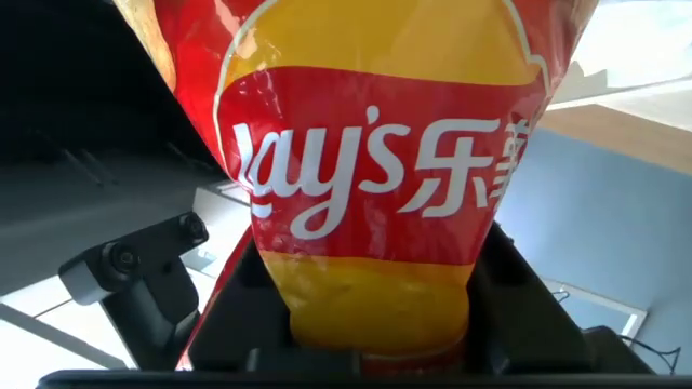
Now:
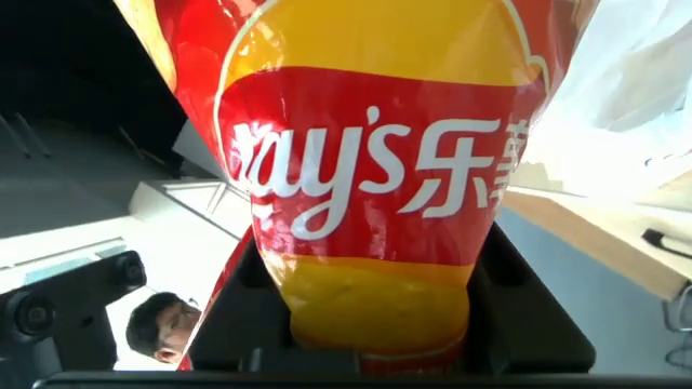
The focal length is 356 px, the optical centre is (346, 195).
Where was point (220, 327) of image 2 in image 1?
on the gripper
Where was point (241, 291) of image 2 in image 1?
on the gripper
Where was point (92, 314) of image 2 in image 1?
[170, 261]
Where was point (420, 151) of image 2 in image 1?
moved
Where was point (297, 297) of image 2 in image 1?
on the gripper
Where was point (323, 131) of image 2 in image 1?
moved
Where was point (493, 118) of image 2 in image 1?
on the gripper
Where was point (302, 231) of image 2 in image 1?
moved
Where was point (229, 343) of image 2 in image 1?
on the gripper
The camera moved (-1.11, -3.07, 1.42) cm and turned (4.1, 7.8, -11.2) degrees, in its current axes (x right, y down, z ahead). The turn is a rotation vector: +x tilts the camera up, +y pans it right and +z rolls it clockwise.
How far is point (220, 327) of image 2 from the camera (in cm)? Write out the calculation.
Match in image 1: it moves with the camera, so can't triangulate
Estimated depth ~ 7.0 cm
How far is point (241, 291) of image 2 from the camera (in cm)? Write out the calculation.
Match in image 1: it moves with the camera, so can't triangulate
Estimated depth ~ 7.8 cm
